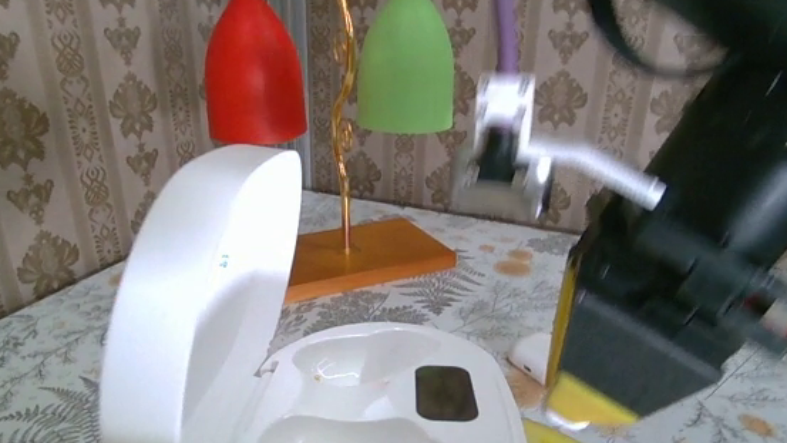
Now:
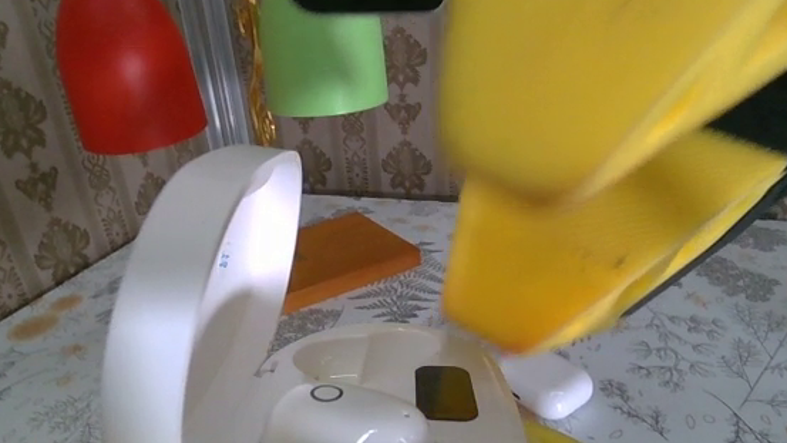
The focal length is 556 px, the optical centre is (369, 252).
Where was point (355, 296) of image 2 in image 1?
[399, 285]
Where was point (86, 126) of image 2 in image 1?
[219, 119]
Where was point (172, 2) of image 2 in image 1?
hidden
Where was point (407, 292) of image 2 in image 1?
[443, 287]
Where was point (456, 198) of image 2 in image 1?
[488, 217]
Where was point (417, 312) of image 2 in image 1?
[451, 303]
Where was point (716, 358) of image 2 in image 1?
hidden
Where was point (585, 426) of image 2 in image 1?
hidden
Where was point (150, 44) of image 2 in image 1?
[278, 64]
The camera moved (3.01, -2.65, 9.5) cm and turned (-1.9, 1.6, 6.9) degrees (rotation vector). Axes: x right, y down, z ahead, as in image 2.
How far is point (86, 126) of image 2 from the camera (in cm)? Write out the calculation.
Match in image 1: (219, 119)
Lens distortion: small
Without the rotation = (219, 119) rotated by (1.9, -1.6, -6.9) degrees = (185, 119)
Disparity in x = 185 − 86 = 99 px
Pixels from centre = 185 − 369 = -184 px
Depth = (focal length × move right − pixels from centre × move ahead) / disparity = (556 × 3.01 − (-184) × 9.5) / 99 = (1673.56 − (-1748)) / 99 = 3421.56 / 99 = 34.6 cm
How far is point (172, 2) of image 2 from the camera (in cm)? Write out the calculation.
Match in image 1: hidden, so can't triangulate
Depth by eye ≈ 68.7 cm
